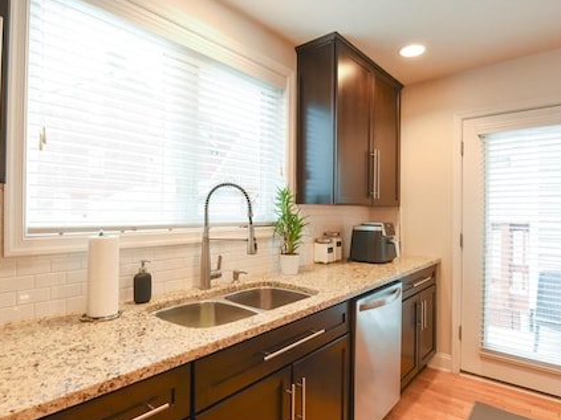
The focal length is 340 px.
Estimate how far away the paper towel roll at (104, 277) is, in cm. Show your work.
Edge pixels: (105, 235), (102, 319)
Actual span ≈ 31.6 cm
Span in the image = √((105 − 102)² + (319 − 235)²) = 84 px
Distance = focal length × actual span / span in the image = 340 × 31.6 / 84 = 127.9 cm
